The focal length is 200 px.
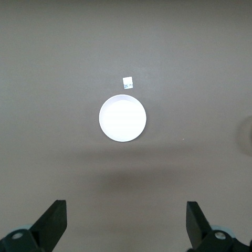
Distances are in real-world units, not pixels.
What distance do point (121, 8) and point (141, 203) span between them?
21.07 inches

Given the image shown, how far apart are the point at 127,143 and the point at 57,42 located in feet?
1.066

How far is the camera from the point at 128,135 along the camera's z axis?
560mm

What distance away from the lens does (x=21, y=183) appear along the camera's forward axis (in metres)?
0.595

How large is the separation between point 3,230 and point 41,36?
56.1 cm

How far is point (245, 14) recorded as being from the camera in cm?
50.9

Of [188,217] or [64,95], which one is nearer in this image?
[188,217]

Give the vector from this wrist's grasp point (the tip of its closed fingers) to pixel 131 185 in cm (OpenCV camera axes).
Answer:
(1.5, 10.4, 41.3)

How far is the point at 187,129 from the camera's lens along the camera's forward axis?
0.552m

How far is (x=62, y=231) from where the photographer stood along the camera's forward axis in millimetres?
146

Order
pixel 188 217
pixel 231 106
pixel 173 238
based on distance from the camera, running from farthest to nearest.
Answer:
pixel 173 238
pixel 231 106
pixel 188 217

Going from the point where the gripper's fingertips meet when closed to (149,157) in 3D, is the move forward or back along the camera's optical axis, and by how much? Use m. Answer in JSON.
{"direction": "forward", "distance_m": 0.402}

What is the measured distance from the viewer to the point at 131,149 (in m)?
0.567

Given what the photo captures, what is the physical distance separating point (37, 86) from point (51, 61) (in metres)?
0.077

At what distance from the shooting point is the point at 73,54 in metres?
0.548

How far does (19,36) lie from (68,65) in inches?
5.73

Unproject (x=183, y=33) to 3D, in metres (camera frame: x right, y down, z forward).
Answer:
(0.151, -0.243, 0.524)

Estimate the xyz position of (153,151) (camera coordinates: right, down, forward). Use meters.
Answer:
(0.077, 0.071, 0.564)

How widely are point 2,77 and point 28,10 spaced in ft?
0.607

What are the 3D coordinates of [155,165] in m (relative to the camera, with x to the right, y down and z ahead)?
(0.084, 0.112, 0.568)

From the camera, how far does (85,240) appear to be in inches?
23.66

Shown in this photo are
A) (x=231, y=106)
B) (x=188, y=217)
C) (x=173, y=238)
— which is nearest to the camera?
(x=188, y=217)

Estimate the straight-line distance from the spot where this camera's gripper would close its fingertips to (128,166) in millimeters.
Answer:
412

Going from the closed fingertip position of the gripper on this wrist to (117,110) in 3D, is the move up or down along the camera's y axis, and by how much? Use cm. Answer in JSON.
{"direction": "up", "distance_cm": 10.7}

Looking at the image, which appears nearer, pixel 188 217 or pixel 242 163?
pixel 188 217

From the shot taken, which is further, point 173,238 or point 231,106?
point 173,238

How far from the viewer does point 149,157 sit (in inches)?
22.29
